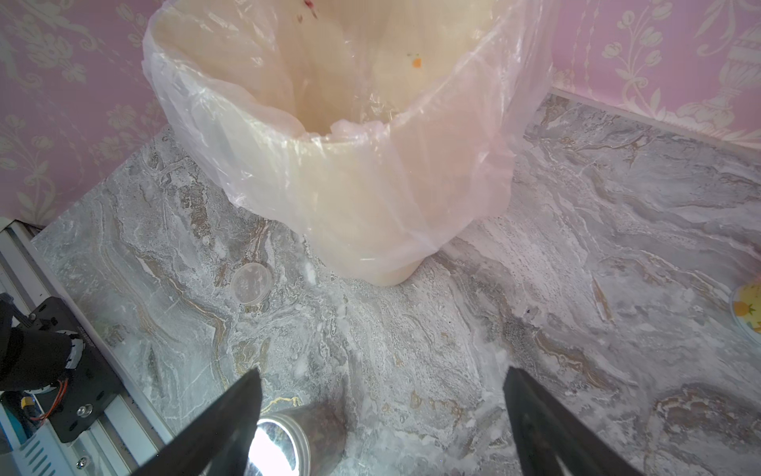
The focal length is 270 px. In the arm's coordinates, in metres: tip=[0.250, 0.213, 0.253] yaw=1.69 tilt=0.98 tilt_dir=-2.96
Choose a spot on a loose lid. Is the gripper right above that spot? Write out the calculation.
Loose lid: pixel (250, 284)
Where the gripper would land: (402, 392)
Gap right in the picture ≈ -0.212 m
Gap up in the picture ≈ 0.124 m
Picture right, in the arm's axes = (cos(yaw), sin(yaw)) = (cos(1.69), sin(1.69)) = (-0.119, 0.993)
Picture up, in the arm's axes = (-sin(yaw), cos(yaw)) = (-0.993, -0.119)
Move = gap right · picture right + gap up · picture up = -0.212 · (-0.119, 0.993) + 0.124 · (-0.993, -0.119) = (-0.098, -0.225) m
Target = tip + move = (0.250, 0.213) + (-0.098, -0.225) = (0.152, -0.012) m
Distance to move = √((-0.098)² + (-0.225)²) = 0.245 m
Lined up (within 0.02 m)? 0.245 ≥ 0.02, so no
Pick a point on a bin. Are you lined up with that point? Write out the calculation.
Bin: pixel (371, 197)
Where the gripper would land: (402, 392)
Gap right in the picture ≈ -0.005 m
Gap up in the picture ≈ 0.073 m
Picture right, in the arm's axes = (cos(yaw), sin(yaw)) = (cos(1.69), sin(1.69)) = (-0.119, 0.993)
Picture up, in the arm's axes = (-sin(yaw), cos(yaw)) = (-0.993, -0.119)
Move = gap right · picture right + gap up · picture up = -0.005 · (-0.119, 0.993) + 0.073 · (-0.993, -0.119) = (-0.072, -0.014) m
Target = tip + move = (0.250, 0.213) + (-0.072, -0.014) = (0.178, 0.199) m
Distance to move = √((-0.072)² + (-0.014)²) = 0.073 m
Lined up (within 0.02 m)? 0.073 ≥ 0.02, so no
